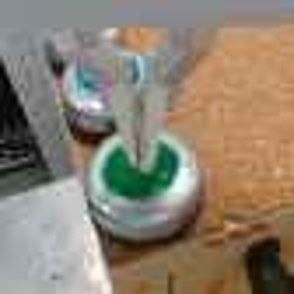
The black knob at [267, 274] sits 271 millimeters from the camera.
